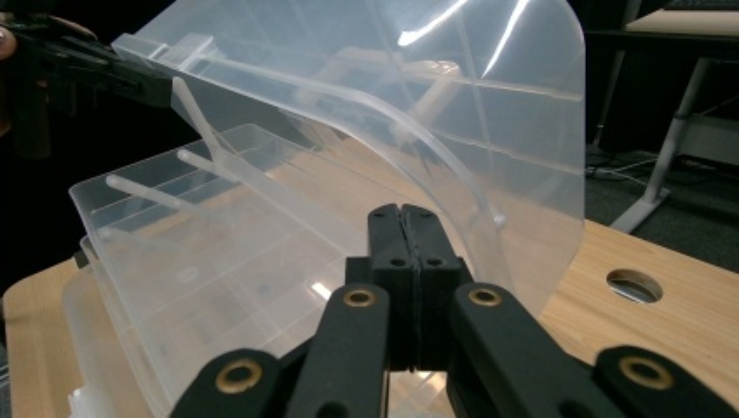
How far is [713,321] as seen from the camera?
1.152 feet

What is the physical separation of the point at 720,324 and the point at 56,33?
2.089 ft

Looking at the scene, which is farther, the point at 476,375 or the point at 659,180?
the point at 659,180

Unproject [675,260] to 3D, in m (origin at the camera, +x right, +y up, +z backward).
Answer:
(0.341, -0.057, -0.418)

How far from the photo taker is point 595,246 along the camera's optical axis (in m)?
0.45

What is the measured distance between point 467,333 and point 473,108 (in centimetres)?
7.3

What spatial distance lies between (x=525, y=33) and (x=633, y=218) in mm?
1645

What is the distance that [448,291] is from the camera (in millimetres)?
79

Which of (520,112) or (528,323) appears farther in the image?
(520,112)

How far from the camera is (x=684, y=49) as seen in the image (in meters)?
0.84

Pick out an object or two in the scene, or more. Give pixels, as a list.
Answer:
- clear plastic tray (216, 253)

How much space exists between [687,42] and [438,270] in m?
1.10

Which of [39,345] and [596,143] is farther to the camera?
[596,143]

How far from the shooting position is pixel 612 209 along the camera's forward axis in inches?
60.86

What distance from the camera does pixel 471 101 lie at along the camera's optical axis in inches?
4.47

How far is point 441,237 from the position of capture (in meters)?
0.09

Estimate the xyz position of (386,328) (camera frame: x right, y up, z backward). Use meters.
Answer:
(0.003, -0.020, -0.062)

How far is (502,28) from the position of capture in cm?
11.6
